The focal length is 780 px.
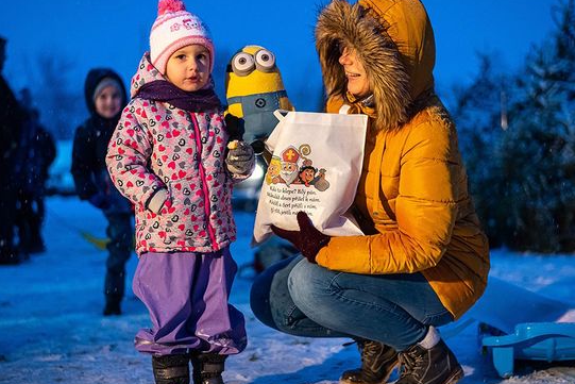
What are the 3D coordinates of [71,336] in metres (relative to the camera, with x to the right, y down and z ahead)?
(-1.24, 0.83, 4.46)

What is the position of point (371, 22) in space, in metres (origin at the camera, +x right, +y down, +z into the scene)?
(0.30, -0.60, 2.80)

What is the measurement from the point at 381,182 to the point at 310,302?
0.52 metres

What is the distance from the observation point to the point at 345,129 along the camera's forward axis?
285 cm

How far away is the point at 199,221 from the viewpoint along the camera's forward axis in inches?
112

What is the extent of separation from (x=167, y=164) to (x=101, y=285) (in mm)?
3925

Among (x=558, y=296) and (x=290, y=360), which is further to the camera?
(x=558, y=296)

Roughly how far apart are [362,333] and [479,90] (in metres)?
6.93

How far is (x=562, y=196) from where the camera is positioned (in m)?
7.72

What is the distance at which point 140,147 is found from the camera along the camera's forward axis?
9.18 feet

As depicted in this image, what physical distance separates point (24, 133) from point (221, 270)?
5868mm

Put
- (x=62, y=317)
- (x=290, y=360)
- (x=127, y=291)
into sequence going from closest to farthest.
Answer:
(x=290, y=360) → (x=62, y=317) → (x=127, y=291)

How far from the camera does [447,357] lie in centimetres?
295

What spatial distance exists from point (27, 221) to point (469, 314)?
20.5 ft

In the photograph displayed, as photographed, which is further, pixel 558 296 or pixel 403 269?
pixel 558 296

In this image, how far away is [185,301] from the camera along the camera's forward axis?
278cm

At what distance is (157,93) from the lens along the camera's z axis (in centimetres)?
284

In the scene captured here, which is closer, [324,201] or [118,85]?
[324,201]

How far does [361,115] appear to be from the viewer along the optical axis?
113 inches

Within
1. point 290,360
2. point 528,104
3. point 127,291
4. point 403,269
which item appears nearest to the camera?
point 403,269

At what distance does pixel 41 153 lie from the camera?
30.5ft

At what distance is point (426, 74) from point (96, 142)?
110 inches

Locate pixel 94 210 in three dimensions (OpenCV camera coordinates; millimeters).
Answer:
(-4012, 375, 16146)
